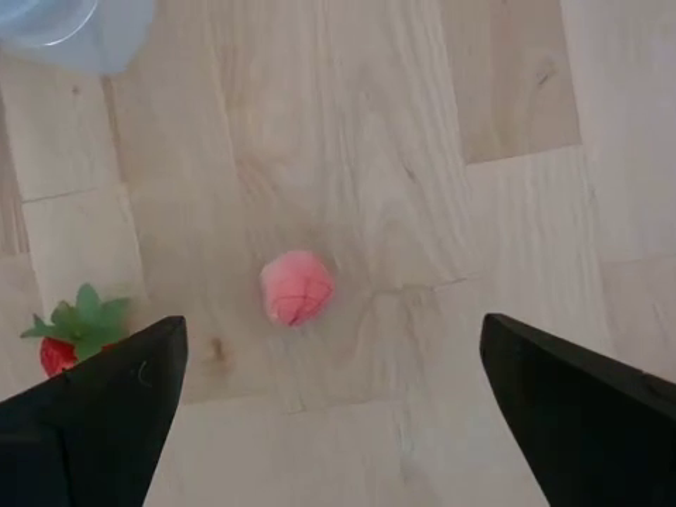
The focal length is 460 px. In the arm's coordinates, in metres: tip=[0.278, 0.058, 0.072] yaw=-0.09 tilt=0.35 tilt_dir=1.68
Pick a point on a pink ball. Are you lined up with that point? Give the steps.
Pink ball: pixel (297, 288)
Spot straight below the gripper: (328, 303)
Offset right in the picture ~ -0.012 m
Offset up in the picture ~ 0.006 m
Picture right, in the arm's axes = (cos(yaw), sin(yaw)) = (cos(-0.09), sin(-0.09)) = (0.996, -0.090)
Picture up, in the arm's axes = (-sin(yaw), cos(yaw)) = (0.090, 0.996)
Move = offset right * picture right + offset up * picture up = -0.012 * (0.996, -0.090) + 0.006 * (0.090, 0.996) = (-0.011, 0.007) m
Goal = tip + move = (0.278, 0.058) + (-0.011, 0.007) = (0.267, 0.065) m
Length of the move = sqrt((-0.011)**2 + 0.007**2) = 0.013 m
Lined up (within 0.02 m)? 0.013 < 0.02, so yes
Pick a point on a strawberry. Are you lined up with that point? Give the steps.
Strawberry: pixel (73, 335)
Spot straight below the gripper: (328, 303)
Offset right in the picture ~ -0.096 m
Offset up in the picture ~ -0.014 m
Picture right, in the arm's axes = (cos(yaw), sin(yaw)) = (cos(-0.09), sin(-0.09)) = (0.996, -0.090)
Picture up, in the arm's axes = (-sin(yaw), cos(yaw)) = (0.090, 0.996)
Move = offset right * picture right + offset up * picture up = -0.096 * (0.996, -0.090) + (-0.014) * (0.090, 0.996) = (-0.097, -0.005) m
Goal = tip + move = (0.278, 0.058) + (-0.097, -0.005) = (0.181, 0.053) m
Length of the move = sqrt((-0.097)**2 + (-0.005)**2) = 0.097 m
Lined up (within 0.02 m)? 0.097 >= 0.02, so no
